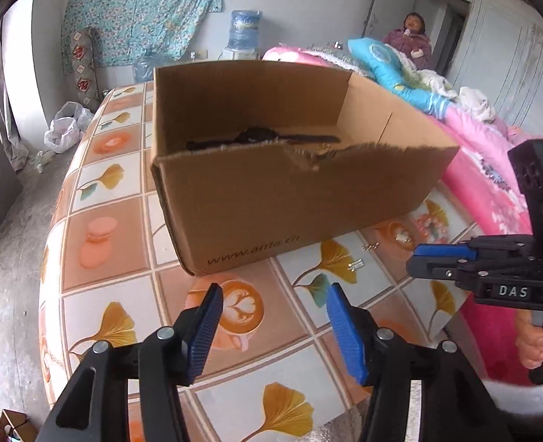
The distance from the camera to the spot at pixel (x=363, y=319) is 3.2 in.
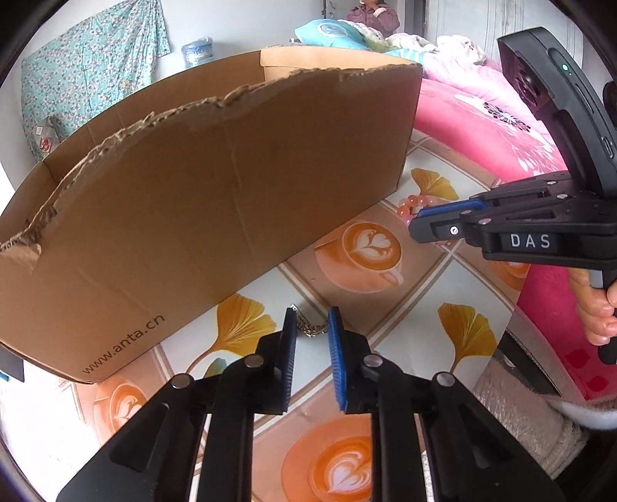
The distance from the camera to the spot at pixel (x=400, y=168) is 6.9 in.
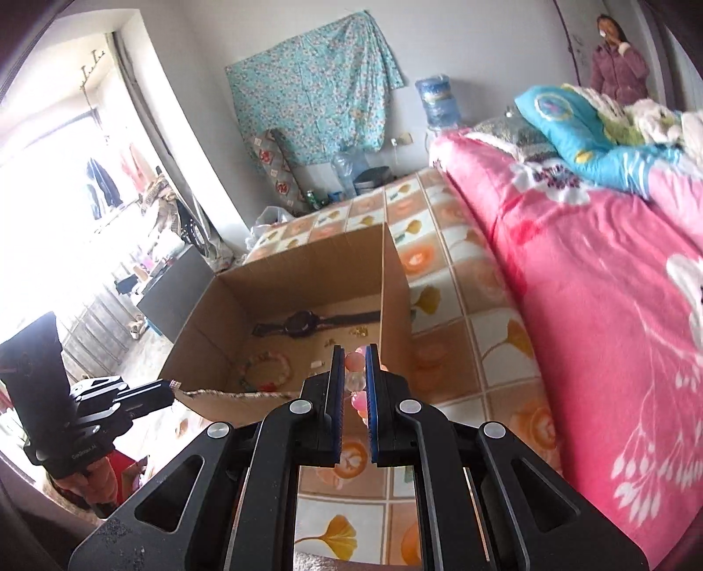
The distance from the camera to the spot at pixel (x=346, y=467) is 8.8 in.
